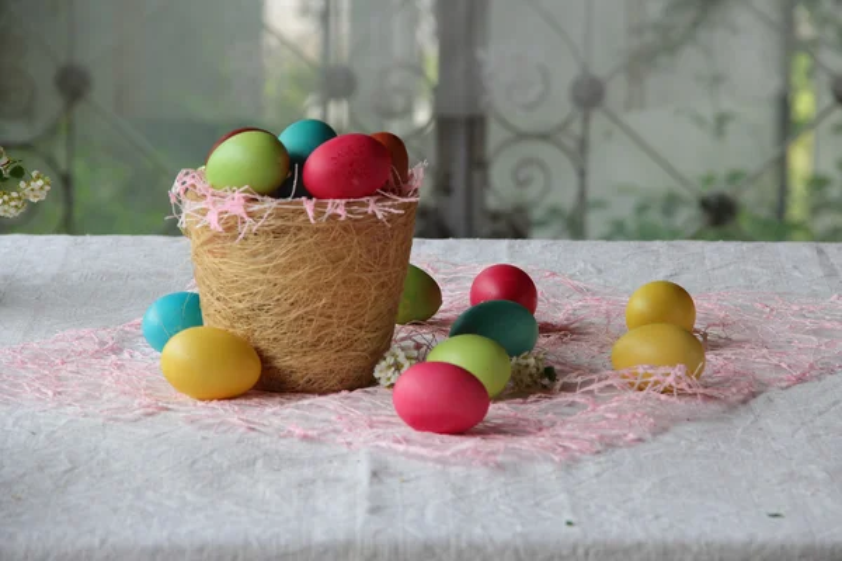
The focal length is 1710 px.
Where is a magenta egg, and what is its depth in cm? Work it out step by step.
Position in the image: (439, 399)
Opposite edges: (393, 391), (489, 406)
Size in the image = sqrt((489 - 393)^2 + (406 - 391)^2) = 97 px
Actual size ≈ 5.4 cm
Depth = focal length * actual size / size in the image = 1710 * 5.4 / 97 = 95.2 cm
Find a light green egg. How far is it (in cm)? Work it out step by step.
Position in the image: (476, 359)
Opposite edges: (439, 342), (511, 376)
Size in the image = sqrt((511 - 439)^2 + (376 - 342)^2) = 80 px
Actual size ≈ 4.6 cm
Depth = focal length * actual size / size in the image = 1710 * 4.6 / 80 = 98.3 cm
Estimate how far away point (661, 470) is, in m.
0.919
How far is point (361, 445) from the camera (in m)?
0.948
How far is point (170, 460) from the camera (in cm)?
92.6
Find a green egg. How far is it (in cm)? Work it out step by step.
Position in the image: (249, 163)
Opposite edges: (205, 167), (288, 159)
Size in the image = sqrt((288 - 205)^2 + (167 - 159)^2) = 83 px
Actual size ≈ 4.9 cm
Depth = focal length * actual size / size in the image = 1710 * 4.9 / 83 = 101.0 cm
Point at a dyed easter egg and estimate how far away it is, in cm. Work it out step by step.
Position in the image: (209, 363)
Opposite edges: (162, 356), (260, 370)
Size in the image = sqrt((260 - 162)^2 + (370 - 356)^2) = 99 px
Actual size ≈ 5.8 cm
Depth = focal length * actual size / size in the image = 1710 * 5.8 / 99 = 100.2 cm
